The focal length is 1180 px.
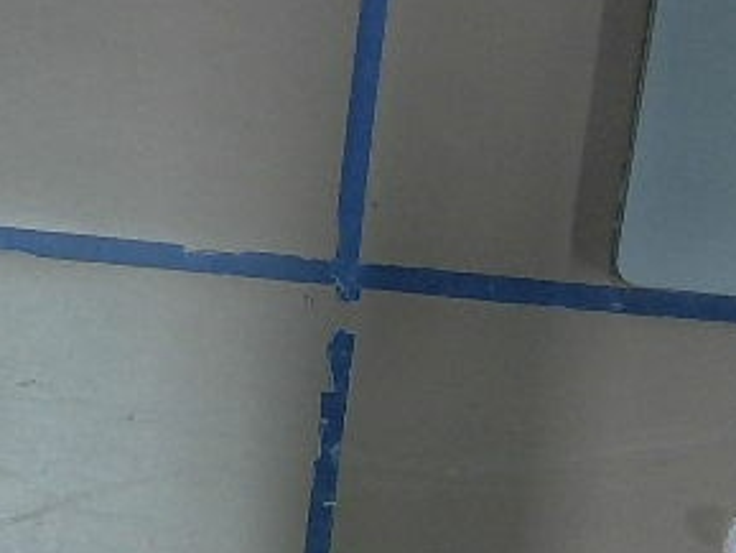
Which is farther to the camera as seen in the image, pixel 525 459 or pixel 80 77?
pixel 525 459

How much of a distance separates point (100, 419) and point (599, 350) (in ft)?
0.642

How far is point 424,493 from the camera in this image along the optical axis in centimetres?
46.8

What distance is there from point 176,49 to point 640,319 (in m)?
0.205

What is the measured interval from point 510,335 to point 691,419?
7.8 cm

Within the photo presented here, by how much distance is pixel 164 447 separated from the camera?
0.456 meters

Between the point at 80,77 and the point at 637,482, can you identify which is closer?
the point at 80,77

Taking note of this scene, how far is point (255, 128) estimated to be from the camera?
44.9 centimetres

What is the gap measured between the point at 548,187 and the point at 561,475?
4.42 inches

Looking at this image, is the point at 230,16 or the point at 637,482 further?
the point at 637,482

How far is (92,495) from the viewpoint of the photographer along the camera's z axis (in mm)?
455

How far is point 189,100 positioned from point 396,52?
7.9cm

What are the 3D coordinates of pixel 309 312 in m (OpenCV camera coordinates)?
(-0.023, 0.014, 0.457)

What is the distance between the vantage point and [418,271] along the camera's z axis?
1.509ft

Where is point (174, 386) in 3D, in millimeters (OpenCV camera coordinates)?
(-75, 43, 454)

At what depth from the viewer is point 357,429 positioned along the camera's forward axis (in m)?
0.463

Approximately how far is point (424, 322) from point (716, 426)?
0.398ft

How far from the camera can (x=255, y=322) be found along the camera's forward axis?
17.93 inches

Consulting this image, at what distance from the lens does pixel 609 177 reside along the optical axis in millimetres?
464

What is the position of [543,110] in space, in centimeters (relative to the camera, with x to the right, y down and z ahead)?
(6.5, -6.1, 45.9)

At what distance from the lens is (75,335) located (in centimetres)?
44.9
